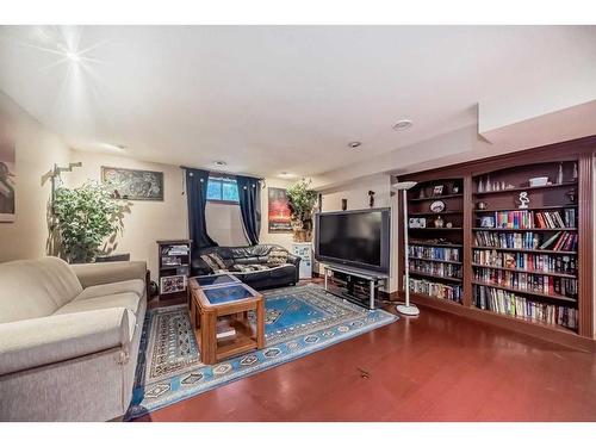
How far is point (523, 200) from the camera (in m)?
2.453
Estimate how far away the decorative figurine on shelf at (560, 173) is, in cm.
224.6
